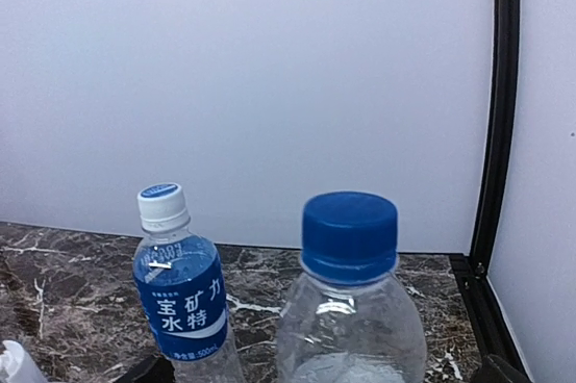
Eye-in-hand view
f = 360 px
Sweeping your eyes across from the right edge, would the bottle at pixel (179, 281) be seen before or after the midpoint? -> After.
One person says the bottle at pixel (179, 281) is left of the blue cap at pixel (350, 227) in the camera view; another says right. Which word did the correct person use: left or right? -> Left.
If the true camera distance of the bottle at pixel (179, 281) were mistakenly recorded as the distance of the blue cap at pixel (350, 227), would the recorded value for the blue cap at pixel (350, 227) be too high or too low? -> Too high.
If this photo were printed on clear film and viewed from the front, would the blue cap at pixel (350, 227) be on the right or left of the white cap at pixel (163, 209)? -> Right.
